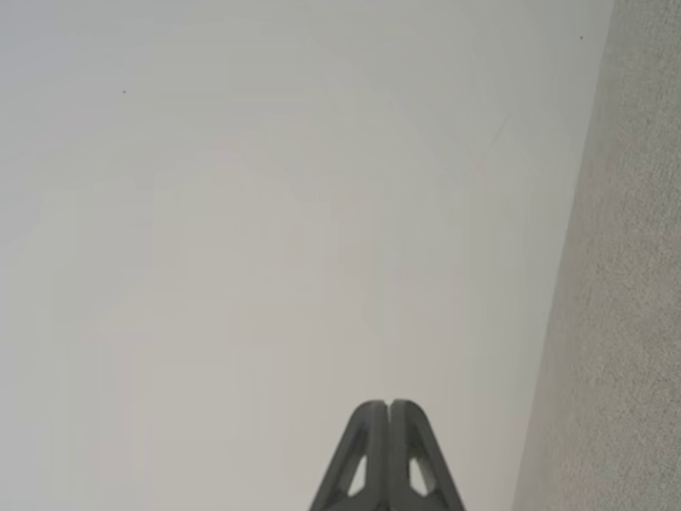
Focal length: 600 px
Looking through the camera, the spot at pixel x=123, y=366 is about 60.1 centimeters away.
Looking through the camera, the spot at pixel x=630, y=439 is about 25.8 centimeters away.
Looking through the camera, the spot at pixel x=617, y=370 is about 27.6 centimeters away.
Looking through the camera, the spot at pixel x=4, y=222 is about 54.2 centimeters away.
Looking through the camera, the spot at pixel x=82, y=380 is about 60.1 centimeters away.
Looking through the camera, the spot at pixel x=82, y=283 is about 56.8 centimeters away.
